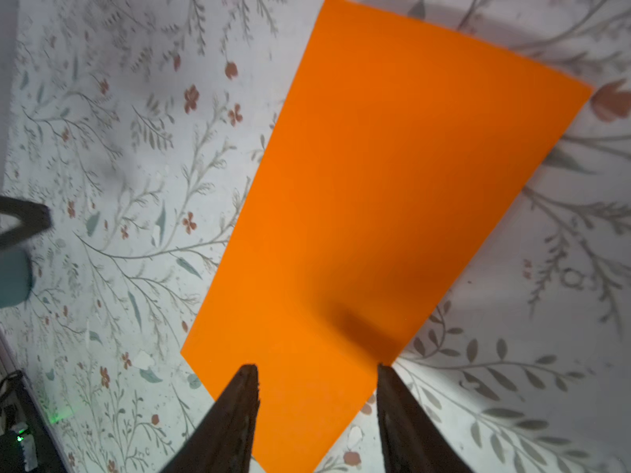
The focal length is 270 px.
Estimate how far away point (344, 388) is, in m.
0.120
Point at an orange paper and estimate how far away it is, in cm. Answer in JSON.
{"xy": [422, 122], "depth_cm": 10.2}
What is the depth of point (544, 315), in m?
0.092
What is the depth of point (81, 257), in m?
0.269
